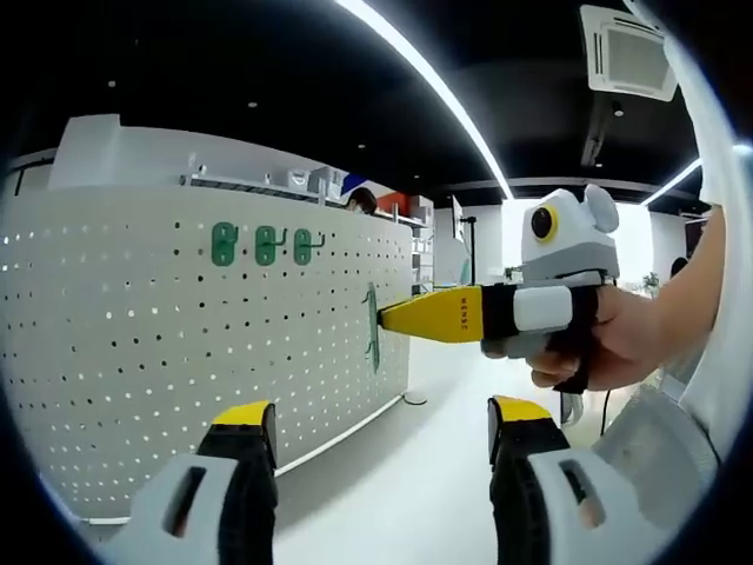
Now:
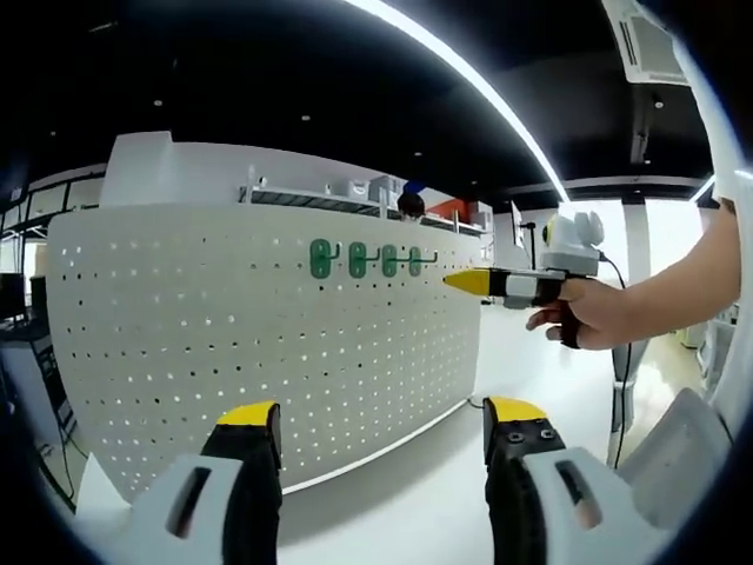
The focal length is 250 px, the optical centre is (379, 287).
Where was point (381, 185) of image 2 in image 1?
[321, 176]
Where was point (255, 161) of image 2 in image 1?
[198, 150]
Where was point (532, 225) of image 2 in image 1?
[473, 219]
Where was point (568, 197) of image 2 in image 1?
[513, 194]
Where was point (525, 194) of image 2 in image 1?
[467, 190]
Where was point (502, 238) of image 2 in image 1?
[442, 232]
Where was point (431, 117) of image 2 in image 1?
[379, 110]
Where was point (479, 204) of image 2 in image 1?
[420, 198]
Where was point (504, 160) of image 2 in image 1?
[448, 156]
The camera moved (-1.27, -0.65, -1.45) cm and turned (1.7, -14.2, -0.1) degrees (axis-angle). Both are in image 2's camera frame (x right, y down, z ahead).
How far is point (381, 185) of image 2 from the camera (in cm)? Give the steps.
Same point in image 1: (321, 176)
Lens distortion: too large to triangulate
Estimated depth ≈ 286.1 cm
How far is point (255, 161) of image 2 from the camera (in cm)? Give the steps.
Same point in image 1: (198, 150)
Lens distortion: too large to triangulate
Estimated depth ≈ 230.9 cm
